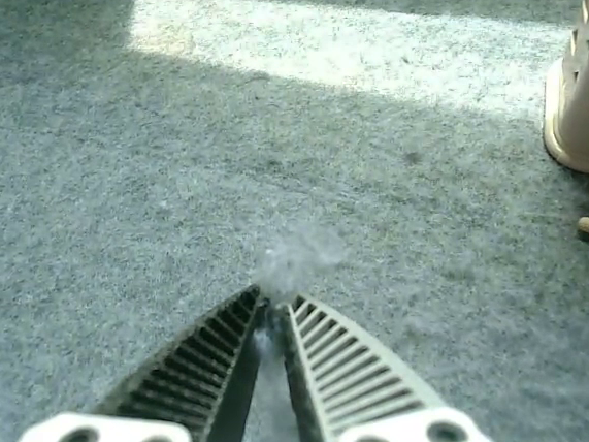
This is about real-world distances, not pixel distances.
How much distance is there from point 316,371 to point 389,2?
25.7cm

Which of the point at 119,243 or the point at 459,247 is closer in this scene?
the point at 459,247

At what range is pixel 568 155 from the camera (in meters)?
0.203

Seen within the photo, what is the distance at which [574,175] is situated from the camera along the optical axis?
203mm

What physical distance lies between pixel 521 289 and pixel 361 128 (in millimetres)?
107

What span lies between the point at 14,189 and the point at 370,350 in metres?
0.235

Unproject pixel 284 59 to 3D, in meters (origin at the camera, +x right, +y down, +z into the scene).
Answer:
(-0.006, -0.096, 0.276)

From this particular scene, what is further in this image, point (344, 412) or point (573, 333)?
point (573, 333)

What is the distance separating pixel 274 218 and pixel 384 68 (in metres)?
0.109

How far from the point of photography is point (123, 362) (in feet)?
0.634

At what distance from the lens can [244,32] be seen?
0.296 metres

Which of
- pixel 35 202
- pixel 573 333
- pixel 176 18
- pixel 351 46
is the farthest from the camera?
pixel 176 18

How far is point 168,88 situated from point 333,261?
15.6 cm

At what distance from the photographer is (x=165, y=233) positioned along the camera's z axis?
0.735 ft

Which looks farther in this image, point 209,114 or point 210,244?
point 209,114

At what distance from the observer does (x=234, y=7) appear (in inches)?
12.31

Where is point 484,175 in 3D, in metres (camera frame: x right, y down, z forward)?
(0.086, -0.021, 0.211)

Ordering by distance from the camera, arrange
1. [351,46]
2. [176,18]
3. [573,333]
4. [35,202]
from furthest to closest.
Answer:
[176,18] > [351,46] > [35,202] > [573,333]

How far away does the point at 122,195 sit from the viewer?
241mm

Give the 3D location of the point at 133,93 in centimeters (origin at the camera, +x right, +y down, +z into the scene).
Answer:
(-9.8, -7.8, 28.3)

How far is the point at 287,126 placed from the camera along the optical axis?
9.72 inches

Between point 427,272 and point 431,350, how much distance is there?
0.032 metres

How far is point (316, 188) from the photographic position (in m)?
0.223
